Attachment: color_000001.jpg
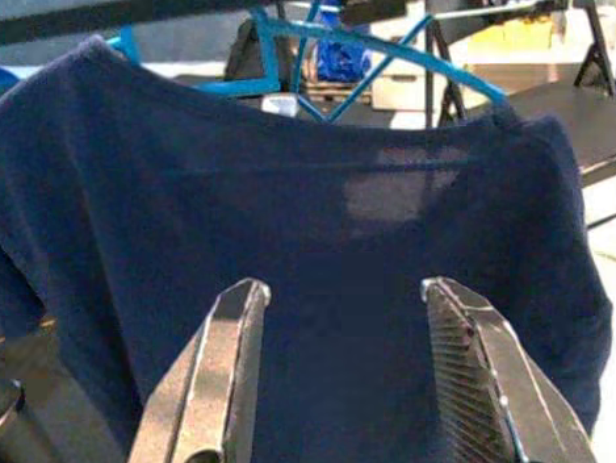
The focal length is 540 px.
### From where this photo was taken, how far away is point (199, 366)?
81mm

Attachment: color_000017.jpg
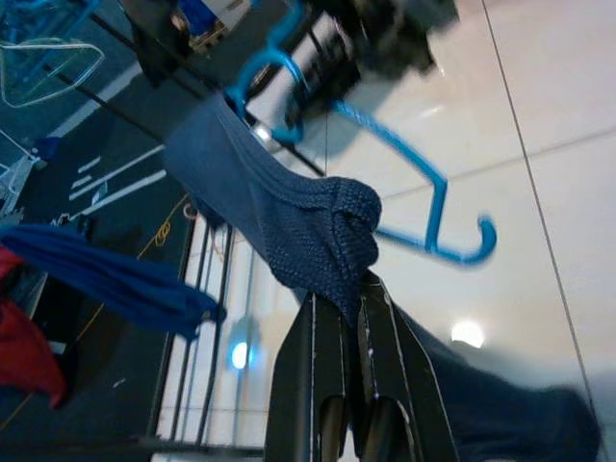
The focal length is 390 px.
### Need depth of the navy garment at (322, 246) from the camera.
93mm

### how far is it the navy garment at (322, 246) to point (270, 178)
45mm

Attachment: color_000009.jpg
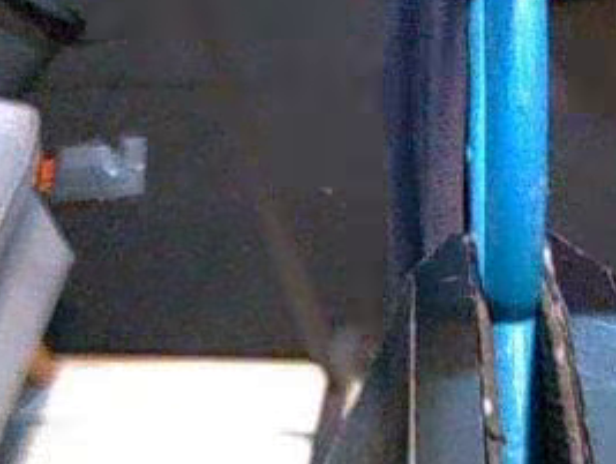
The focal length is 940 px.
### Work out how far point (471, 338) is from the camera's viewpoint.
81mm

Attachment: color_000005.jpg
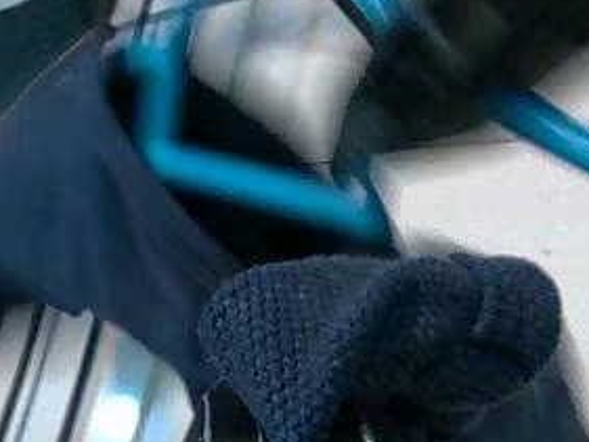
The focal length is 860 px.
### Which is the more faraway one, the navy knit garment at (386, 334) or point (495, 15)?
Point (495, 15)

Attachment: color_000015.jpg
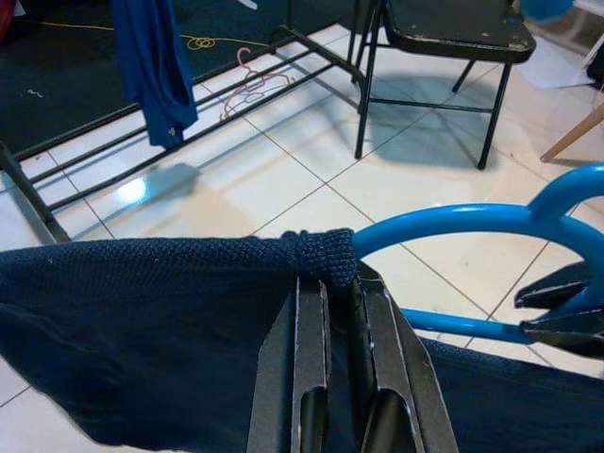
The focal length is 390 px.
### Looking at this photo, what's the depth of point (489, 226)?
93mm

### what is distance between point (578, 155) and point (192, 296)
1547mm

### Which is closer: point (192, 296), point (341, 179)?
Point (192, 296)

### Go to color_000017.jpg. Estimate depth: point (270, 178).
130mm

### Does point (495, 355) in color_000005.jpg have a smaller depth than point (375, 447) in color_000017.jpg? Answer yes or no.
No

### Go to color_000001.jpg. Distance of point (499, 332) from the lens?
85mm

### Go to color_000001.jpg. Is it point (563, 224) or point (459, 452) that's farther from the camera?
Point (563, 224)

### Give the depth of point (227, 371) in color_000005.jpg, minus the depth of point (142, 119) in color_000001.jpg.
-198mm

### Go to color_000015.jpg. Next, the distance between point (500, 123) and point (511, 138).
78mm

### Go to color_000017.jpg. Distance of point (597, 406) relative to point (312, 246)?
818mm

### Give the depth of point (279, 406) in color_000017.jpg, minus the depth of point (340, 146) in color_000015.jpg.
-1101mm

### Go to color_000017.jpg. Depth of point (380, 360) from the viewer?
71mm

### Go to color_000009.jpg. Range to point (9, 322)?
923mm

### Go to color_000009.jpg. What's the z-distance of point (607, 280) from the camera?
87mm

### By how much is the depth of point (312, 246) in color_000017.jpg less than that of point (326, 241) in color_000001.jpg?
201mm

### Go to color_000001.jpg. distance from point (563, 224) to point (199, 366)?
264mm

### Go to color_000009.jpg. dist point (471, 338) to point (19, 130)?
852mm

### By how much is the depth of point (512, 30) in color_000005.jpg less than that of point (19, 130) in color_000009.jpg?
728mm

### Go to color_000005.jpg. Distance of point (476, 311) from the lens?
98mm

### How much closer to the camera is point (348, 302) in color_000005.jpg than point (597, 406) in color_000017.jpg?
578mm

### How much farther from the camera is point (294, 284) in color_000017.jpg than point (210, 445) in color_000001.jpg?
25mm

